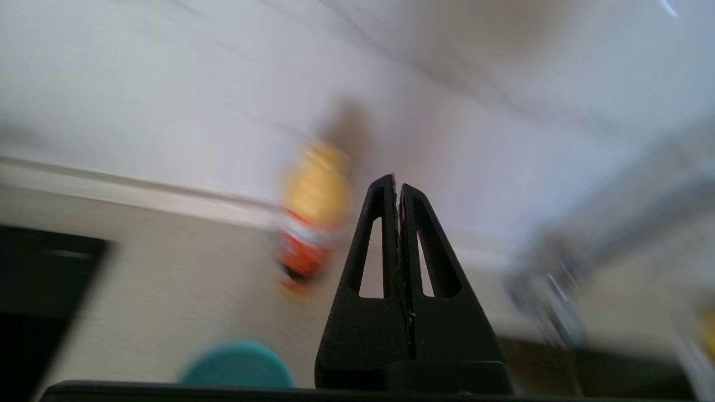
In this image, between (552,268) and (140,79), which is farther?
(552,268)

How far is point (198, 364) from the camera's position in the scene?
1.176ft

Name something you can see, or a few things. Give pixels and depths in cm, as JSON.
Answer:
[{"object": "teal bowl", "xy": [237, 365], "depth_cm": 35.7}]

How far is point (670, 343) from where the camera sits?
0.53 meters

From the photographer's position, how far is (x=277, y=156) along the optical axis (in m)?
0.38

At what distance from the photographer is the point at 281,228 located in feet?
1.60

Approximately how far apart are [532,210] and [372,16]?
0.918 ft

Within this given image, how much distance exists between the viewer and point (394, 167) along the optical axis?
1.249 ft

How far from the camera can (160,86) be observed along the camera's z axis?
327 mm

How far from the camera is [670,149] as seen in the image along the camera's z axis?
33.0 cm

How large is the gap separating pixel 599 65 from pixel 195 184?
0.42 metres

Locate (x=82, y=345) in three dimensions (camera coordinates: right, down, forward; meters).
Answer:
(-0.280, 0.141, 0.364)

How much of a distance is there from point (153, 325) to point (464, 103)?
0.39 m

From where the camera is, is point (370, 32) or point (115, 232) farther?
point (115, 232)

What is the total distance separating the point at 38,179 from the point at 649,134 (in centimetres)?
66.4

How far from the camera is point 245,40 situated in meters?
0.28

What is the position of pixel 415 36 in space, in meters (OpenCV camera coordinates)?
(0.042, -0.127, 0.269)
